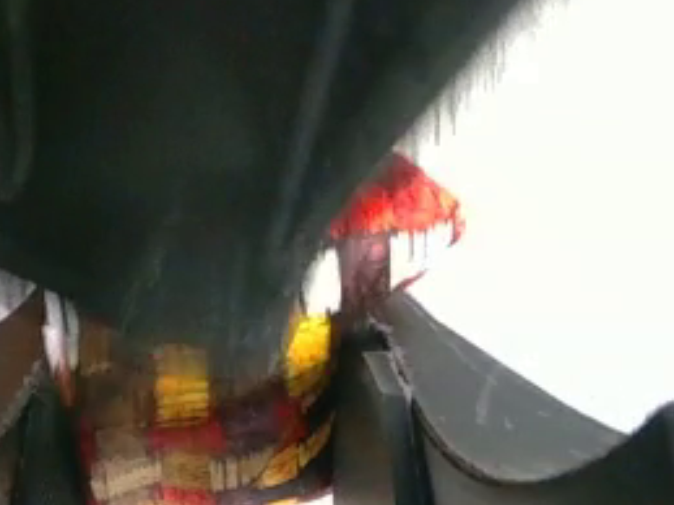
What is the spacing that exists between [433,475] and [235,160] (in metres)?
0.029

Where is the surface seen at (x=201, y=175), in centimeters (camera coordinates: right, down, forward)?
(-0.9, -0.5, 7.0)

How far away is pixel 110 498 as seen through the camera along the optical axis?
0.116m

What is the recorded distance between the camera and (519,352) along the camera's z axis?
0.168 meters

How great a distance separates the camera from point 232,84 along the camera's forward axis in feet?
0.203

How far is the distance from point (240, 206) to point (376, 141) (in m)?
0.015

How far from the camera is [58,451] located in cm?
9.7

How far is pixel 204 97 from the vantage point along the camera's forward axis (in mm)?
63

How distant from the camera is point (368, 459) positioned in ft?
0.346

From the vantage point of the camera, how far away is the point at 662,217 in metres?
0.164

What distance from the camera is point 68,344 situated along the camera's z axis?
100mm

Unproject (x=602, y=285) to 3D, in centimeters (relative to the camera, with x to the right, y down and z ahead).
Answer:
(4.1, 0.5, 16.7)

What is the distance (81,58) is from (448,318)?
112mm

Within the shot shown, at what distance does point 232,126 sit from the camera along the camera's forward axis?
0.066 meters

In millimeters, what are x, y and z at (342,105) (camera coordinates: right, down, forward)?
(0, -9, 61)

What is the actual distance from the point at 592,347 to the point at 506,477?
111 mm
